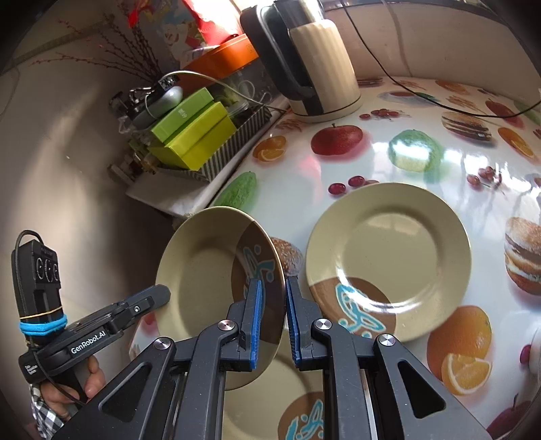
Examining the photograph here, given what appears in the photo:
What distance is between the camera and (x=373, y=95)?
1.022 ft

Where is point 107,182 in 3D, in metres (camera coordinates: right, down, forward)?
(-0.750, -0.217, 0.723)

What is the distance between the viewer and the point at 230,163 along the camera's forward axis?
0.400 m

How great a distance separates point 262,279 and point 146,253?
41.53 inches

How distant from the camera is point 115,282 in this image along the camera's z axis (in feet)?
2.746

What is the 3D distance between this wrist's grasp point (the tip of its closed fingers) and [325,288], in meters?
0.052

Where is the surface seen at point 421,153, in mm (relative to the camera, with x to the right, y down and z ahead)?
(190, -96, 196)

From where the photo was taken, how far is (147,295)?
0.160m

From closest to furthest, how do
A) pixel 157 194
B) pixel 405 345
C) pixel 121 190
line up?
pixel 405 345 < pixel 157 194 < pixel 121 190

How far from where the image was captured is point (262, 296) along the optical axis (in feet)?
0.392

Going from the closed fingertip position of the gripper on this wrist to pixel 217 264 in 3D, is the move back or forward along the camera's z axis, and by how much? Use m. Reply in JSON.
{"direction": "forward", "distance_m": 0.025}

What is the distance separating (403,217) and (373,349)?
0.143 m

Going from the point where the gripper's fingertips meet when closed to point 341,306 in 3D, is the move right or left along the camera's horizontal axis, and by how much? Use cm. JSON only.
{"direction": "right", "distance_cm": 5.3}

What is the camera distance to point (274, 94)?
50.3 cm

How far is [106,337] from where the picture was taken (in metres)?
0.099

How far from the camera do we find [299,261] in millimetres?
203

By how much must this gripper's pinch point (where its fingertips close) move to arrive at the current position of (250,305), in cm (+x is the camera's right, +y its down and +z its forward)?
(-1.0, -0.2, -3.8)

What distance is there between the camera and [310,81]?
263 millimetres

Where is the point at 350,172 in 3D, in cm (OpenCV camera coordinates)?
(9.8, -7.0, 23.4)

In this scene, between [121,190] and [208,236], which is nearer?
[208,236]

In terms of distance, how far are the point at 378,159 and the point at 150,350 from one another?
10.94 inches

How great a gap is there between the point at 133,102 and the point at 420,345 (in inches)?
25.14

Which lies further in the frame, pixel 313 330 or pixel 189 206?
pixel 189 206

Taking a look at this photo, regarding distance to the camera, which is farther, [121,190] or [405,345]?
[121,190]

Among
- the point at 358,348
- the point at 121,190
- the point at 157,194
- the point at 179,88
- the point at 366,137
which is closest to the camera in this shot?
the point at 358,348

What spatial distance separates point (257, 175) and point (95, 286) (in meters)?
1.036

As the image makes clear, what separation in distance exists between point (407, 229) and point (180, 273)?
0.211m
